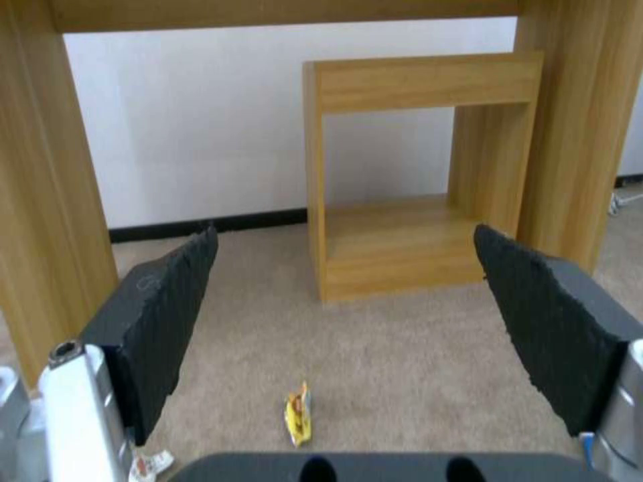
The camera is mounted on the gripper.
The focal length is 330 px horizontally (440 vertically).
Q1. Say whether the small yellow wrapper at x=298, y=418 is located less than 49 inches from the camera that shot this.
A1. Yes

Q2. Judge whether the surface at x=443, y=370 lies more than 60 inches away from the camera.
A2. No

Q3. Is it the case that the surface at x=344, y=424 lies farther from the camera than the surface at x=63, y=177?
A3. No

Q4. Can you measure the surface at x=58, y=112 to the small yellow wrapper at x=298, y=418?
A4. 32.1 inches

Q5. Can you tell how far the surface at x=58, y=112 is from the camera?
A5. 31.3 inches

Q6. Quick one: depth of the surface at x=374, y=294?
A6. 36.1 inches

Q7. Depth of the surface at x=315, y=48 from the viewer?
A7. 46.1 inches

